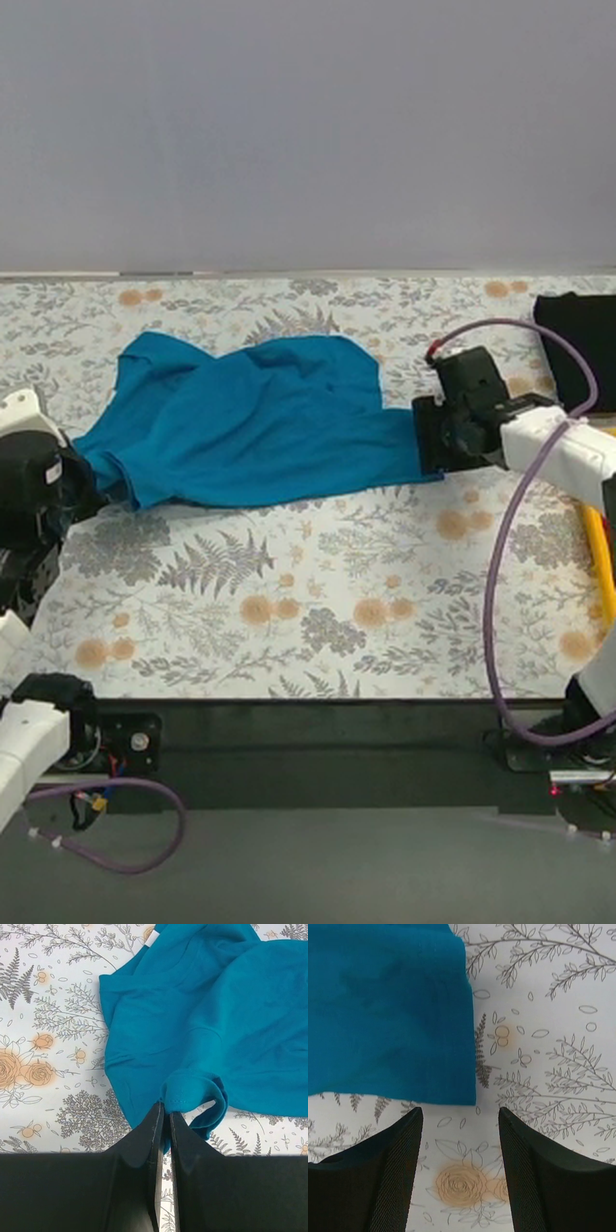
Farther one, point 84,1092 or point 129,1144? Tell me briefly.
Of point 84,1092 and point 129,1144, the one farther from the camera is point 84,1092.

How far does point 243,967 lie from the point of view of this shot, in cm? No need to be exact. Tell me briefly.
Point 243,967 appears at a camera distance of 33 cm.

Of point 165,1179 and point 285,1067, which has the smaller depth? Tell me briefly.
In the comparison between point 165,1179 and point 285,1067, the closer to the camera is point 165,1179.

At what distance from the camera does point 179,1116 appear, in cm? No need to be exact. Tell me briefly.
From where the picture was taken, point 179,1116 is about 12 cm away.

In three-dimensional space, how far apart are point 253,964 and point 285,1067, in cm? No need to be exact. Tell me briefly.
The Euclidean distance from point 253,964 to point 285,1067 measures 15 cm.

How far do you reckon point 129,1144 is from point 165,1179, in cm? No need to be exact. Tell me briefly.
The direct distance between point 129,1144 and point 165,1179 works out to 24 cm.

In this photo, does point 253,964 lie less than 20 cm from the point the shot was taken from? Yes or no?
No

